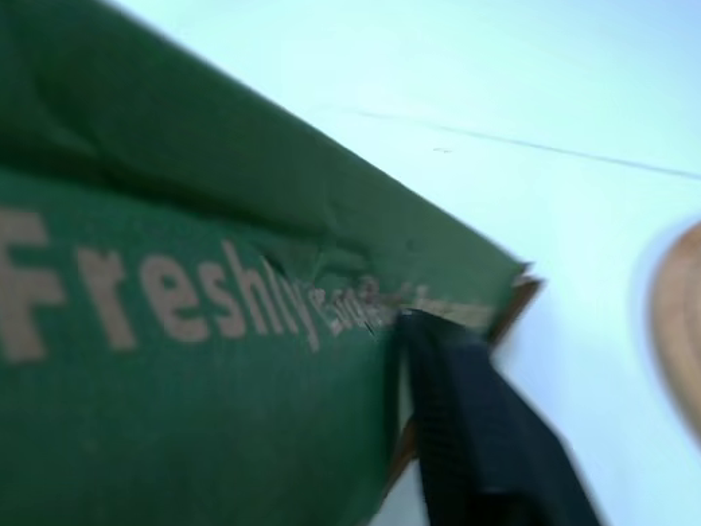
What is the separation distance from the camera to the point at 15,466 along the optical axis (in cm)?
4.3

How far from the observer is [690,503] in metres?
0.187

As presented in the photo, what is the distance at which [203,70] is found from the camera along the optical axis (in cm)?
6.2

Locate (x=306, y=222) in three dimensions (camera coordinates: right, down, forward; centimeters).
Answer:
(-0.7, -0.6, 7.8)

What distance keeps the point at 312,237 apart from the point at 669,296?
22.5 cm

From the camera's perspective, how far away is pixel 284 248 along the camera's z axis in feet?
0.248

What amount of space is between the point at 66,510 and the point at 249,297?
0.030m

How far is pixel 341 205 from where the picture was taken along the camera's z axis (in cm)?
8.3

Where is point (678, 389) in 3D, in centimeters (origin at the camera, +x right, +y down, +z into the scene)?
(13.3, 5.1, 21.4)

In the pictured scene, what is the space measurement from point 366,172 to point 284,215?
0.020 metres

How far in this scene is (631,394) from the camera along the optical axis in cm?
21.5

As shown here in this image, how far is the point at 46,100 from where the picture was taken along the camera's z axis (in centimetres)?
4.9

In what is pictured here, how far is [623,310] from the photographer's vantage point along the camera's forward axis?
0.796ft

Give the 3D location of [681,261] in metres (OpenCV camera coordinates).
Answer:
(0.160, -0.001, 0.257)

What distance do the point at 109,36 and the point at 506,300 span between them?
0.150 m

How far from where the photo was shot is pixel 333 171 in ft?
0.261

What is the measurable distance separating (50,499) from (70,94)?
3.8cm
